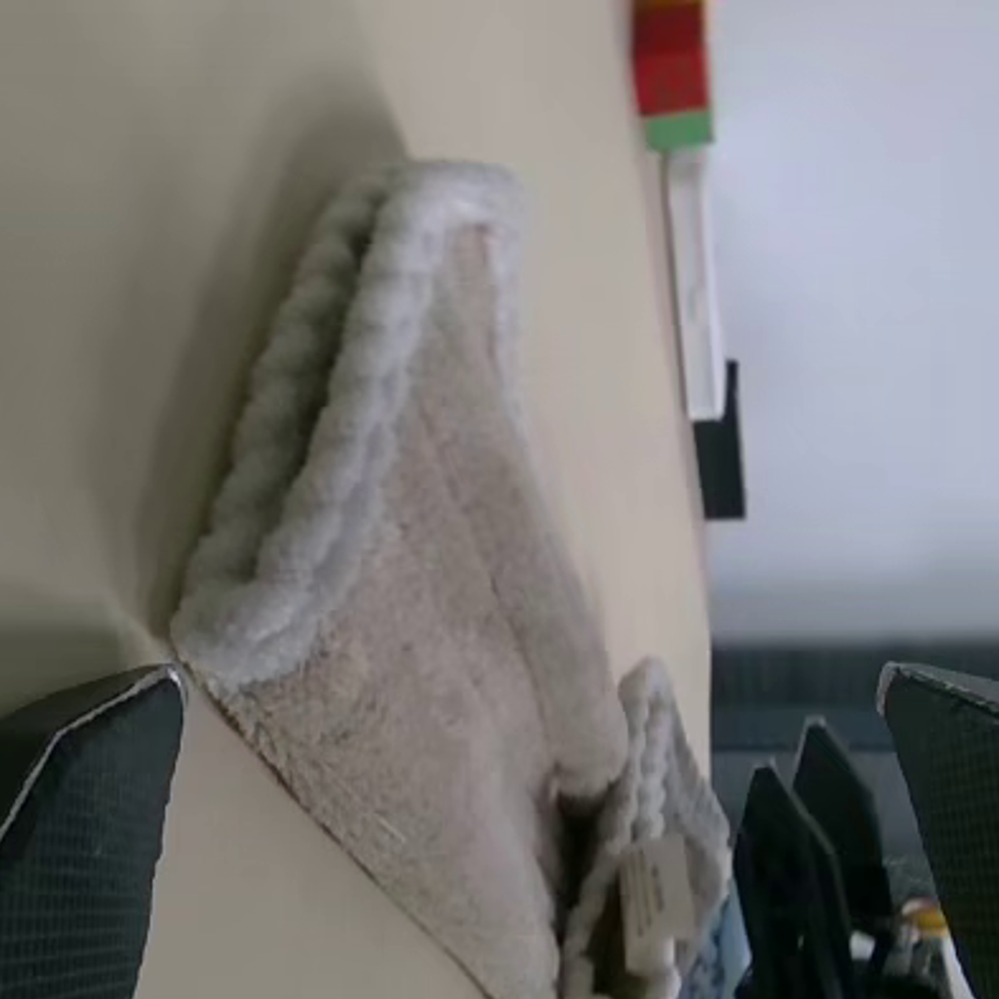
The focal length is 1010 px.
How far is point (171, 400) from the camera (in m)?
0.103
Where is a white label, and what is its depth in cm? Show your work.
Pixel: (654, 875)
Edge pixels: (653, 843), (664, 968)
Size in pixels = √((664 - 653)² + (968 - 843)²) = 125 px
Real size ≈ 3.0 cm
Distance = focal length · real size / size in pixels = 1010 · 3.0 / 125 = 24.2 cm
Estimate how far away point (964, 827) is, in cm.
8.5
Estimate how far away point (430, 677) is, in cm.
14.2
